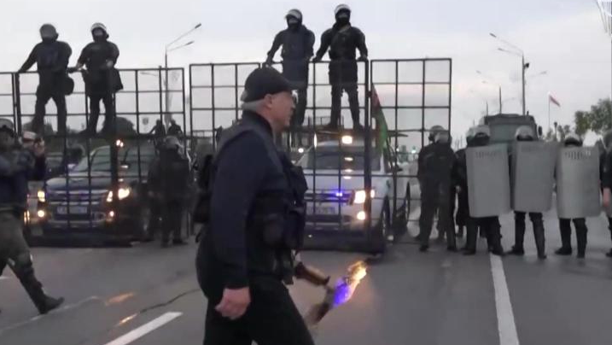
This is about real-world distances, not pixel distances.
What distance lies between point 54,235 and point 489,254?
7340 millimetres

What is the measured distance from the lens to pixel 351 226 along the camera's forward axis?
14.3m

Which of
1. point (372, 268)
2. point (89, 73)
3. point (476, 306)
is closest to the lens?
point (476, 306)

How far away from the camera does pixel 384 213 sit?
14633mm

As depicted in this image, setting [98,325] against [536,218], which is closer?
[98,325]

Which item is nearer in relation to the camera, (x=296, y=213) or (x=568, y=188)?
(x=296, y=213)

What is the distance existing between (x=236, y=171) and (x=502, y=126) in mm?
33281

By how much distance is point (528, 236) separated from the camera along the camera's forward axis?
17.9 m

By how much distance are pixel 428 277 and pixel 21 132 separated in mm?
7273

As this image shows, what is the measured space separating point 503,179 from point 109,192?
21.7 ft

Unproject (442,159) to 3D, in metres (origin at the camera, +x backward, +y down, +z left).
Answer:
(-14.52, -0.21, -2.14)

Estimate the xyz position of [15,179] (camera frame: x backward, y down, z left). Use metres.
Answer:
(-8.96, 0.07, 2.78)

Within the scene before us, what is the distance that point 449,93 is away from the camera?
1478 cm

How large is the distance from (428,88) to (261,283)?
11.1 metres

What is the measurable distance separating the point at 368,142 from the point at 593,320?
19.2ft

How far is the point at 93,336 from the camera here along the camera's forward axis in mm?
8230

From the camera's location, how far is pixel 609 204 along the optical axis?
40.2ft

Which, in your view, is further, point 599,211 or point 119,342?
point 599,211

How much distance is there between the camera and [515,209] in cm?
1385

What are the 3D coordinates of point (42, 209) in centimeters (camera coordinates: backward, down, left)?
(-1596, 63, 450)

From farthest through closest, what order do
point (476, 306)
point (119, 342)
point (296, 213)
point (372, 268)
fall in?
point (372, 268) → point (476, 306) → point (119, 342) → point (296, 213)

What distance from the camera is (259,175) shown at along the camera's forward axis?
4017 millimetres

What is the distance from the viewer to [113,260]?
13911 millimetres
